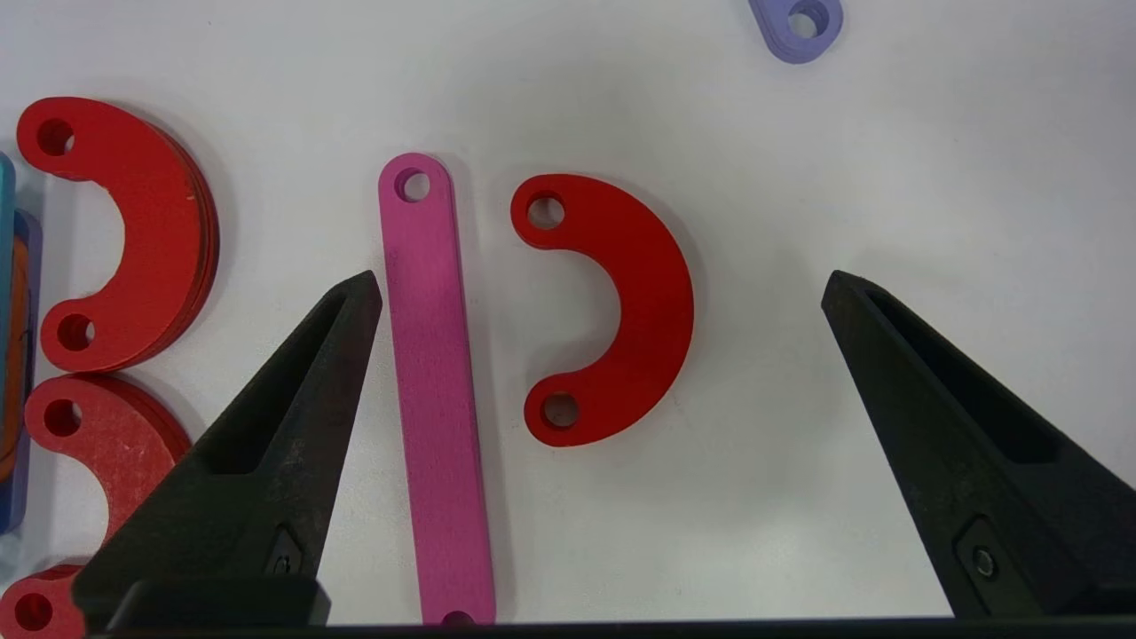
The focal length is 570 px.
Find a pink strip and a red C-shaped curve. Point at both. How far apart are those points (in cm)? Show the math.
Pink strip: at (420, 227), depth ≈ 15.0 cm
Red C-shaped curve: at (84, 140), depth ≈ 14.8 cm
Offset across the image ≈ 9.0 cm
Depth offset = 15.0 - 14.8 = 0.2 cm
Distance = √(offset across the image² + depth offset²) = √(9.0² + 0.2²) = 9.0 cm
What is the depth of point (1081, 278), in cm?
15.2
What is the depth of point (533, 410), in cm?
14.4
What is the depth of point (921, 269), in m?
0.153
